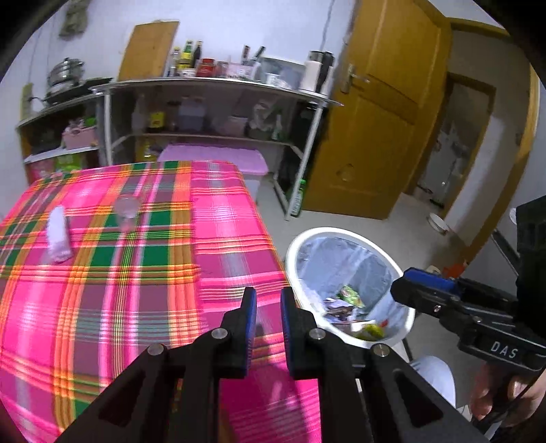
Please tell me the depth of the surface at (98, 276) as seen from the camera. (in inches)

7.0 inches

Checking: how far is the surface at (299, 245) from the surface at (240, 150) in inches?

37.4 inches

is the surface at (122, 188) further away than 5.3 inches from cam
True or false?

true

How far from the camera would you say the surface at (240, 150) is in inches?

43.5 inches

Please tell me the depth of the surface at (411, 262) as seen from the camera. (in inches)

48.0 inches

How far is the surface at (146, 153) from me, looking through this camera in inches?

41.7 inches

Measured from the camera, is the surface at (334, 205) farther than the surface at (299, 245)? True or false?

true

